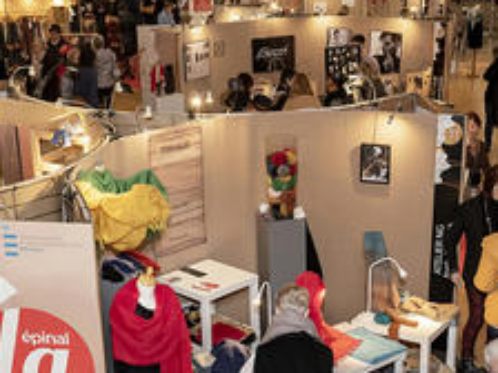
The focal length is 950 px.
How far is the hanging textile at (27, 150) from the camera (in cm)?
633.2
